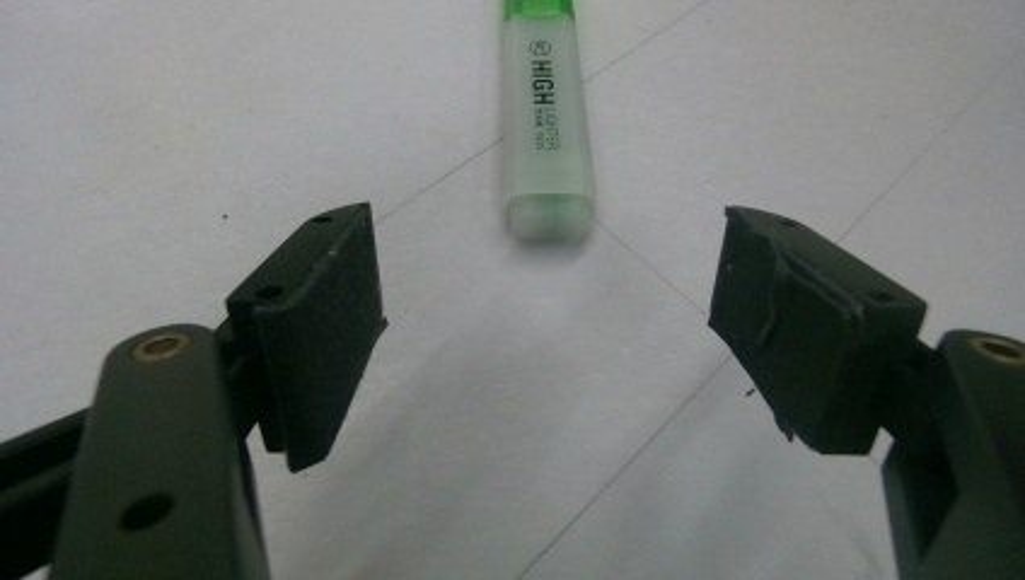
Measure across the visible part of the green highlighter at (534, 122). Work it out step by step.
Actual span ≈ 2.5 cm
Edge pixels: (501, 122), (586, 122)
Span in pixels = 586 − 501 = 85 px
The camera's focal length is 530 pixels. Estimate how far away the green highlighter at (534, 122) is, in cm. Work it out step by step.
Distance = focal length × actual span ÷ span in pixels = 530 × 2.5 ÷ 85 = 15.6 cm
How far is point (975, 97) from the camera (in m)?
0.176
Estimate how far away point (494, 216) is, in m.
0.153
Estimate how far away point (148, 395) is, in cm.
6.4
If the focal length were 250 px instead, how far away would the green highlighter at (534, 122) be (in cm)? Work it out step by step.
Distance = focal length × actual span ÷ span in pixels = 250 × 2.5 ÷ 85 = 7.4 cm
